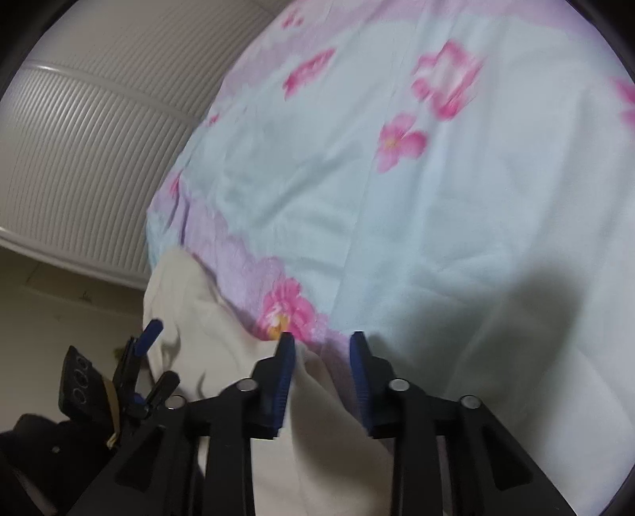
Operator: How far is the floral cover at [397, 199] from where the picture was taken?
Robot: Maybe 13.1 cm.
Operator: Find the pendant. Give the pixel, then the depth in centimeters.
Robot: I don't see any pendant in this image.
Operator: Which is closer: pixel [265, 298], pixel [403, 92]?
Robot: Pixel [403, 92] is the nearer one.
